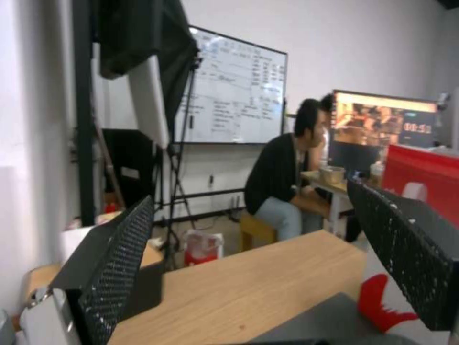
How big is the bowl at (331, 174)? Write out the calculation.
Physical size ≈ 14.3 cm
Endpoints: (320, 173), (343, 176)
Size in the image = √((343 − 320)² + (176 − 173)²) = 23 px
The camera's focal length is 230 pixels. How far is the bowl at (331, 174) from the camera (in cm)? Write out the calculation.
Distance from the camera = focal length × physical size ÷ size in the image = 230 × 14.3 ÷ 23 = 143.0 cm
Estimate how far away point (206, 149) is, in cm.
272.6
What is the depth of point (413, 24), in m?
4.357
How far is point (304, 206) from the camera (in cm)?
172.4
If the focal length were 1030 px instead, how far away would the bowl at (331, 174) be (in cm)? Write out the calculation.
Distance from the camera = focal length × physical size ÷ size in the image = 1030 × 14.3 ÷ 23 = 640.4 cm
